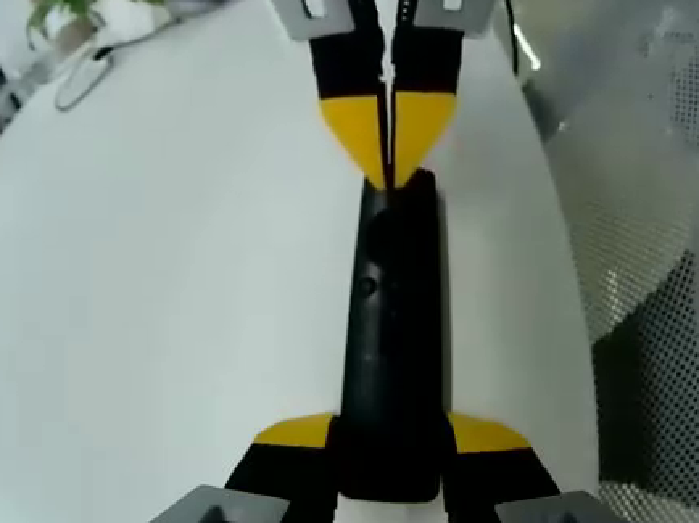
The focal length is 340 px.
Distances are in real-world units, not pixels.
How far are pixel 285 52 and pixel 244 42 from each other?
8.0cm

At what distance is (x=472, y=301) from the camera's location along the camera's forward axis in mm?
146

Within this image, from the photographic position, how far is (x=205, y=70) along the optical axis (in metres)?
0.30

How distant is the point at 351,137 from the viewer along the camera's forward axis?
11.9 cm

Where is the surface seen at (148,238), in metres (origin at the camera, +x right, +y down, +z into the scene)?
(-0.131, -0.013, 0.195)

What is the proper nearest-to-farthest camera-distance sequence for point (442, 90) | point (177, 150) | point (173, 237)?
point (442, 90), point (173, 237), point (177, 150)

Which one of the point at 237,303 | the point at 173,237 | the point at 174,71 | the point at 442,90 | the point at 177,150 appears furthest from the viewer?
the point at 174,71

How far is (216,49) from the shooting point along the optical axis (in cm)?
32.1

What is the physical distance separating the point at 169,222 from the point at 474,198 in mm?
185

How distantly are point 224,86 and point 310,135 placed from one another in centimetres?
13.0

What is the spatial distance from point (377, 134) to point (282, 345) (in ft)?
0.32

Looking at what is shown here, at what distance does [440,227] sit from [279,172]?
102mm

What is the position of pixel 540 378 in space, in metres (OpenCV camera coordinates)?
(0.080, 0.052, 0.124)

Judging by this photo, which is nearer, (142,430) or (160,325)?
(142,430)

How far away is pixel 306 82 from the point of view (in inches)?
9.70

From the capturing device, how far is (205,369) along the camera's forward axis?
151 mm

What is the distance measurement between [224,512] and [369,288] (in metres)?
0.10

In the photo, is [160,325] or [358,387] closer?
[358,387]

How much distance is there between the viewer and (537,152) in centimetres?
18.0

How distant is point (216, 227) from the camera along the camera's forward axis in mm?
189

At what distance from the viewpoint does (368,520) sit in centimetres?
11.0

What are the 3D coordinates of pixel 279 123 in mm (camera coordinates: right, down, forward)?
(-52, -96, 225)

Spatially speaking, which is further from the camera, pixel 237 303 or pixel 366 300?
pixel 237 303
